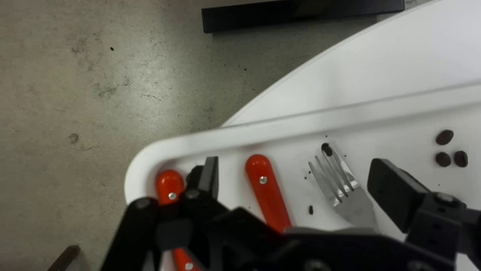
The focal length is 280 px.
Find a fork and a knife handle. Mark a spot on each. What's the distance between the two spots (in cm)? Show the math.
Fork: pixel (344, 194), depth ≈ 19.1 cm
Knife handle: pixel (259, 171), depth ≈ 17.9 cm
Difference across the image ≈ 6.2 cm
Depth difference = 19.1 - 17.9 = 1.2 cm
Distance = √(difference across the image² + depth difference²) = √(6.2² + 1.2²) = 6.3 cm
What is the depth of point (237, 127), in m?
0.163
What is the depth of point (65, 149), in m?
0.919
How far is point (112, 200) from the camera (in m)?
0.939
